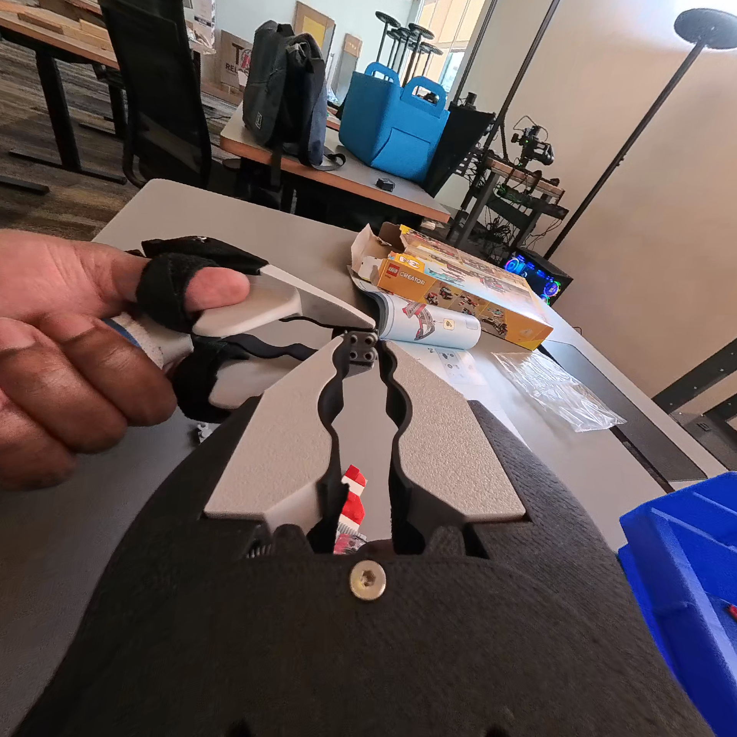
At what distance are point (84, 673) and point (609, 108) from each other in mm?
3958

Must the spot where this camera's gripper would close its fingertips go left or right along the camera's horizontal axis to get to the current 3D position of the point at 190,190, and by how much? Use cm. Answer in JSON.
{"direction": "left", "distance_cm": 27.6}

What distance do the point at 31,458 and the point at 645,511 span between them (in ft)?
1.13

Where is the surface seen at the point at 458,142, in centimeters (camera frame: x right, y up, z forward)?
(36.4, 91.3, 124.9)

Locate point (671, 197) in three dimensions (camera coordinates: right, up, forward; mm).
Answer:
(2129, 1200, 2175)

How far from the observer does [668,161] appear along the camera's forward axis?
7.239 feet

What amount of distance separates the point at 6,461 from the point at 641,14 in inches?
168.88

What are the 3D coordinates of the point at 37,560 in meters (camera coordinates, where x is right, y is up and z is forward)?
(-0.147, -0.085, 0.138)

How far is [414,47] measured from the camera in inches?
184.07

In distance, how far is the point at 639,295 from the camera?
7.529 feet

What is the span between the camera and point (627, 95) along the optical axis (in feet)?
8.13

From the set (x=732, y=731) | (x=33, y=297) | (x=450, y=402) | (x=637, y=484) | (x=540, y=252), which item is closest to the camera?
(x=450, y=402)

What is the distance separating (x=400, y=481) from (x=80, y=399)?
0.401 ft

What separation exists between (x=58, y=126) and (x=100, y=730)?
2.94 m

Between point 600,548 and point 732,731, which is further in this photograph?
point 732,731

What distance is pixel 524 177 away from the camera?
239.6 cm

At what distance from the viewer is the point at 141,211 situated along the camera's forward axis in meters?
0.39

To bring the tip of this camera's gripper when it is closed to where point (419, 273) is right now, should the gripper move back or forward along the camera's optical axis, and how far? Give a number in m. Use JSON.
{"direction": "forward", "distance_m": 0.277}

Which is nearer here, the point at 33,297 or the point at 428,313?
the point at 33,297

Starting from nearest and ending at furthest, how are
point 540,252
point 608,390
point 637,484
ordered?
1. point 637,484
2. point 608,390
3. point 540,252

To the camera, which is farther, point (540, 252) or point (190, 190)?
point (540, 252)

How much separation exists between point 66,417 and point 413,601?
0.439 ft

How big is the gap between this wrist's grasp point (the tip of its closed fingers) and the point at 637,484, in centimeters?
35.6

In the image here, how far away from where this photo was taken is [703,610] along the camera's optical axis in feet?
0.57

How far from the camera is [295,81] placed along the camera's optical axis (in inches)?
30.58

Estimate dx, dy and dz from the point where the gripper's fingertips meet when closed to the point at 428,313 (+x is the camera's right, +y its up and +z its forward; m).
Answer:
(0.070, 0.048, 0.200)

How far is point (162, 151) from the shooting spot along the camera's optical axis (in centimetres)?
125.4
